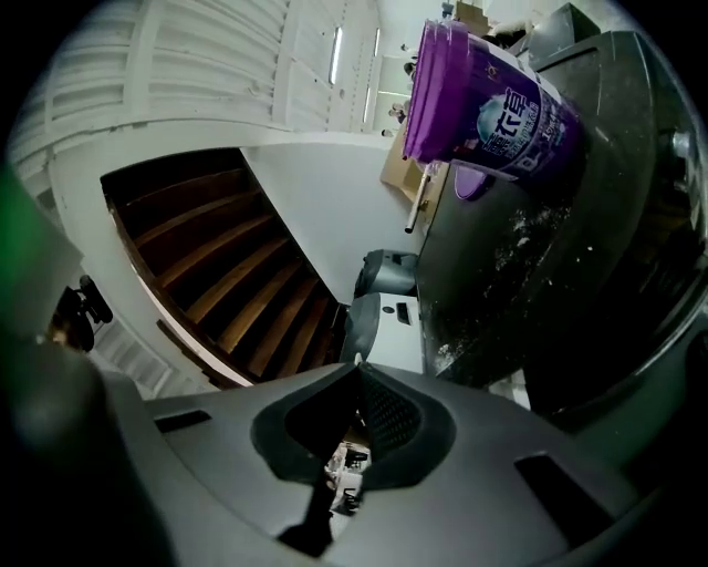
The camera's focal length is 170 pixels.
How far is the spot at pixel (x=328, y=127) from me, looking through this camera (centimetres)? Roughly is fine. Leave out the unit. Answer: 270
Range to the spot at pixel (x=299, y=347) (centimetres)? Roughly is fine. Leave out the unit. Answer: 143
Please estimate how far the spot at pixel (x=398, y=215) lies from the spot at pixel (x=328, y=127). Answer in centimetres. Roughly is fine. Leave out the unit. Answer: 305
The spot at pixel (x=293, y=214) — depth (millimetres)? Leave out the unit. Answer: 1525
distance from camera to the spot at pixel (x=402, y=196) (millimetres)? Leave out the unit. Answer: 1319
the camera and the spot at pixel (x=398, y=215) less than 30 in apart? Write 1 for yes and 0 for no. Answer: 0
